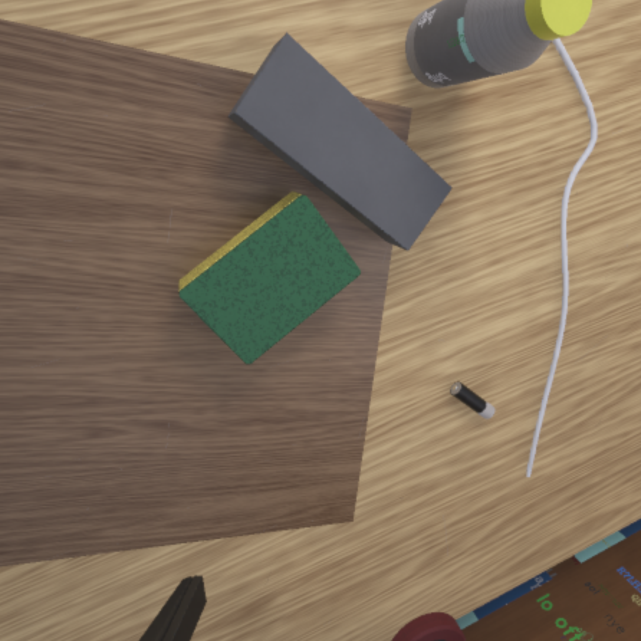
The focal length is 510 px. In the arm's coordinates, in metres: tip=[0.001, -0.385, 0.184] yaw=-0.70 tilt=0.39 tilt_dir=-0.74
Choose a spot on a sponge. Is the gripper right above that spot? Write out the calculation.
Sponge: pixel (269, 278)
Where the gripper would land: (259, 291)
Gap right in the picture ≈ 0.006 m
Gap up in the picture ≈ 0.008 m
Picture right, in the arm's axes = (cos(yaw), sin(yaw)) = (cos(-0.70), sin(-0.70)) = (0.765, -0.644)
Picture up, in the arm's axes = (-sin(yaw), cos(yaw)) = (0.644, 0.765)
Move = gap right × picture right + gap up × picture up = 0.006 × (0.765, -0.644) + 0.008 × (0.644, 0.765) = (0.010, 0.002) m
New position = tip + move = (0.001, -0.385) + (0.010, 0.002) = (0.011, -0.383) m
Length of the move = √(0.010² + 0.002²) = 0.010 m
Lined up (within 0.02 m)? 0.010 < 0.02, so yes
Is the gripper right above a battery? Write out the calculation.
Battery: pixel (472, 400)
Where the gripper would land: (259, 291)
Gap right in the picture ≈ 0.183 m
Gap up in the picture ≈ -0.127 m
Picture right, in the arm's axes = (cos(yaw), sin(yaw)) = (cos(-0.70), sin(-0.70)) = (0.765, -0.644)
Picture up, in the arm's axes = (-sin(yaw), cos(yaw)) = (0.644, 0.765)
Move = gap right × picture right + gap up × picture up = 0.183 × (0.765, -0.644) + (-0.127) × (0.644, 0.765) = (0.058, -0.215) m
New position = tip + move = (0.001, -0.385) + (0.058, -0.215) = (0.059, -0.600) m
Length of the move = √(0.058² + (-0.215)²) = 0.223 m
Lined up (within 0.02 m)? 0.223 ≥ 0.02, so no
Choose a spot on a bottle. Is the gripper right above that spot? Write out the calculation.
Bottle: pixel (497, 23)
Where the gripper would land: (259, 291)
Gap right in the picture ≈ 0.126 m
Gap up in the picture ≈ 0.149 m
Picture right, in the arm's axes = (cos(yaw), sin(yaw)) = (cos(-0.70), sin(-0.70)) = (0.765, -0.644)
Picture up, in the arm's axes = (-sin(yaw), cos(yaw)) = (0.644, 0.765)
Move = gap right × picture right + gap up × picture up = 0.126 × (0.765, -0.644) + 0.149 × (0.644, 0.765) = (0.192, 0.033) m
New position = tip + move = (0.001, -0.385) + (0.192, 0.033) = (0.193, -0.352) m
Length of the move = √(0.192² + 0.033²) = 0.195 m
Lined up (within 0.02 m)? 0.195 ≥ 0.02, so no
